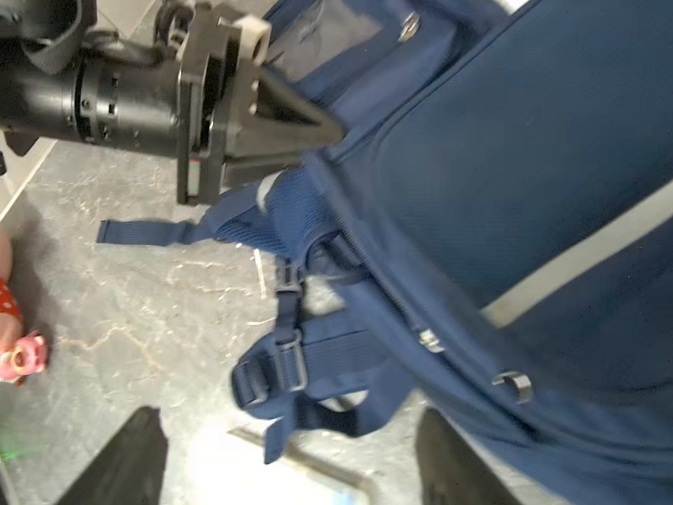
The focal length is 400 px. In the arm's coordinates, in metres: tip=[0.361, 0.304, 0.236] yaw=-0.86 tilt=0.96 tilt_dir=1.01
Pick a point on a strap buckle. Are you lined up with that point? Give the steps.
Strap buckle: pixel (287, 349)
Where the gripper would land if lowered vertically: (406, 402)
Gap right in the picture ≈ -0.083 m
Gap up in the picture ≈ 0.034 m
Picture right, in the arm's axes = (cos(yaw), sin(yaw)) = (cos(-0.86), sin(-0.86)) = (0.652, -0.758)
Picture up, in the arm's axes = (-sin(yaw), cos(yaw)) = (0.758, 0.652)
Move = gap right · picture right + gap up · picture up = -0.083 · (0.652, -0.758) + 0.034 · (0.758, 0.652) = (-0.028, 0.085) m
Target = tip + move = (0.361, 0.304) + (-0.028, 0.085) = (0.333, 0.389) m
Distance to move = √((-0.028)² + 0.085²) = 0.089 m
Lined up (within 0.02 m)? 0.089 ≥ 0.02, so no
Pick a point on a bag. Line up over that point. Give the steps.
Bag: pixel (585, 43)
Where the gripper would land if lowered vertically: (406, 402)
Gap right in the picture ≈ 0.128 m
Gap up in the picture ≈ 0.166 m
Picture right, in the arm's axes = (cos(yaw), sin(yaw)) = (cos(-0.86), sin(-0.86)) = (0.652, -0.758)
Picture up, in the arm's axes = (-sin(yaw), cos(yaw)) = (0.758, 0.652)
Move = gap right · picture right + gap up · picture up = 0.128 · (0.652, -0.758) + 0.166 · (0.758, 0.652) = (0.209, 0.011) m
Target = tip + move = (0.361, 0.304) + (0.209, 0.011) = (0.570, 0.315) m
Distance to move = √(0.209² + 0.011²) = 0.209 m
Lined up to begin with (within 0.02 m)? 0.209 ≥ 0.02, so no
